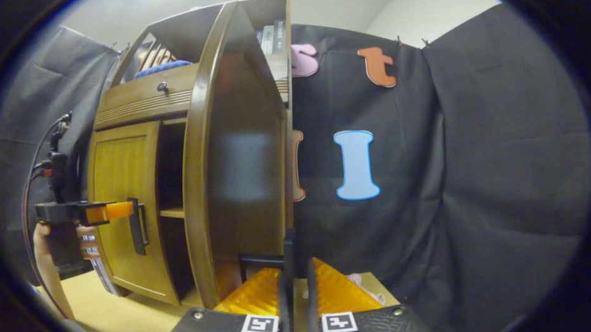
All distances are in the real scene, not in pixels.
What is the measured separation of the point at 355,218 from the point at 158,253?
2.162 feet

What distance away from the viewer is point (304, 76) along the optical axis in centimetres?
77.3

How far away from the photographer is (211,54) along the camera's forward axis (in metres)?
0.103

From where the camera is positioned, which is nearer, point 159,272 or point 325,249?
point 159,272

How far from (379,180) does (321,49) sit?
28.57 inches

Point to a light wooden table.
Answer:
(124, 316)

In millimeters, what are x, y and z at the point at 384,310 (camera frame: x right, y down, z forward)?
(38, 68, 57)

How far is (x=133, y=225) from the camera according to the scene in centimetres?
28.8

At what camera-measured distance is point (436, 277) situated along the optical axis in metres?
0.624

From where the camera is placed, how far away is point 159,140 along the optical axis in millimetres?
343

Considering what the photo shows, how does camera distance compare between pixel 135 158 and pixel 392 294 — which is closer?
pixel 135 158

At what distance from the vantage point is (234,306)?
7.0cm

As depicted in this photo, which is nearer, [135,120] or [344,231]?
[135,120]

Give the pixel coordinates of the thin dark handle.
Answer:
(287, 260)

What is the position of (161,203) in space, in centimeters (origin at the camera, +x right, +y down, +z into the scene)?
(-28.4, 8.6, 35.1)

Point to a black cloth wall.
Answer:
(488, 166)

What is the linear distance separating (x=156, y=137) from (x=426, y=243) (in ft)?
3.513

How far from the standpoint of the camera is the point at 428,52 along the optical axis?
82.9 cm

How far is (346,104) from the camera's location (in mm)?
782

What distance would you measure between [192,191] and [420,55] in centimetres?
136.9
